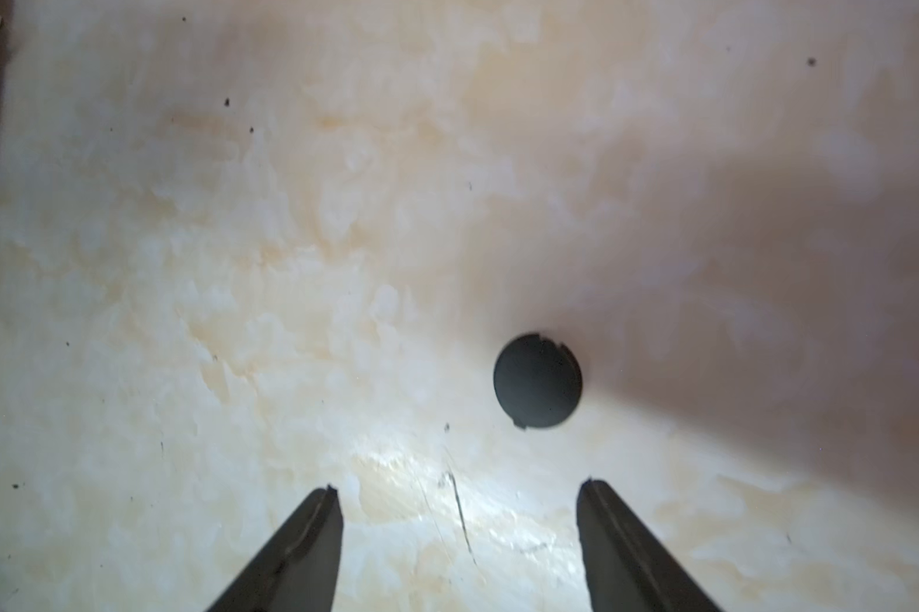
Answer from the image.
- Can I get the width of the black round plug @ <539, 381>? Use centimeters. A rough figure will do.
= 4
